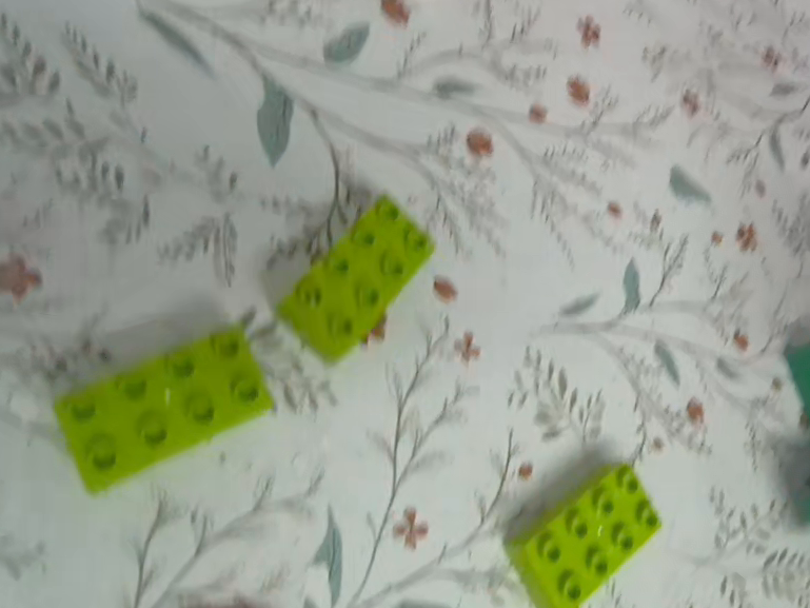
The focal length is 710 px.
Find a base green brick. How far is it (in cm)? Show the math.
Pixel: (586, 537)
Edges: (526, 589), (646, 495)
Size in the image = √((646 - 526)² + (589 - 495)²) = 152 px
Actual size ≈ 6.5 cm
Depth = focal length × actual size / size in the image = 710 × 6.5 / 152 = 30.4 cm
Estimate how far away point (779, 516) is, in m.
0.36
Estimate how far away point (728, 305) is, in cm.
39.0
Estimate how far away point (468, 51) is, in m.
0.36
